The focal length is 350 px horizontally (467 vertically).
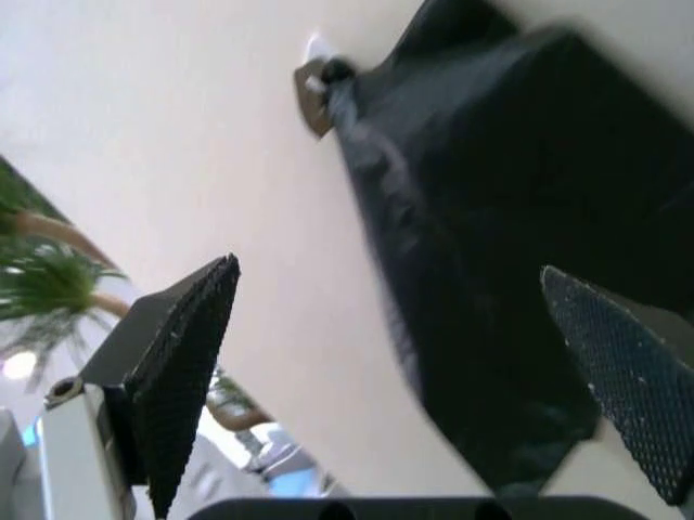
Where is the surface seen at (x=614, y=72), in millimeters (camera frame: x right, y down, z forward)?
(198, -105, 253)

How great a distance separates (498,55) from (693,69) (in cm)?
16.9

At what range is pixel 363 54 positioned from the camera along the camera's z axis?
0.404 m

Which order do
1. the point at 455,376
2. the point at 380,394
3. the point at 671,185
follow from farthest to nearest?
the point at 380,394, the point at 455,376, the point at 671,185

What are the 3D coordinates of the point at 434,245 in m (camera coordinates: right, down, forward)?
(0.092, -0.015, 0.356)

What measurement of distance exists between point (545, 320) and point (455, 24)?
22.1 cm

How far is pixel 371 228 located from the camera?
39.2cm

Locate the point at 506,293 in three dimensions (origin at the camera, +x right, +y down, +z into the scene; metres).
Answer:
(0.158, 0.020, 0.338)

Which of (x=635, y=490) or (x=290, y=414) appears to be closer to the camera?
(x=635, y=490)

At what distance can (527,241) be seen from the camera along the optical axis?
0.317m

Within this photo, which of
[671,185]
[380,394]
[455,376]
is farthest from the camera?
[380,394]

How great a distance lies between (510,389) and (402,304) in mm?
127

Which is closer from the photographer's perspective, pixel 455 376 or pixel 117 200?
pixel 455 376

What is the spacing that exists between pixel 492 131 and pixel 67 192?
0.889m

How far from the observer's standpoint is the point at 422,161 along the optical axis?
0.334 metres

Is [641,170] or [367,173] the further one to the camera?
[367,173]

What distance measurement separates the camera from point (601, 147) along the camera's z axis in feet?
0.890

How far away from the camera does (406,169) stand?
1.136 feet

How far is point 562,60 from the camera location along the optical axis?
0.262 meters

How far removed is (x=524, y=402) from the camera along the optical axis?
0.360m

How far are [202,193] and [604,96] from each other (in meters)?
0.559

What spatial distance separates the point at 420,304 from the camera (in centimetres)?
37.4

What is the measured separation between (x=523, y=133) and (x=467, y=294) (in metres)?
0.124
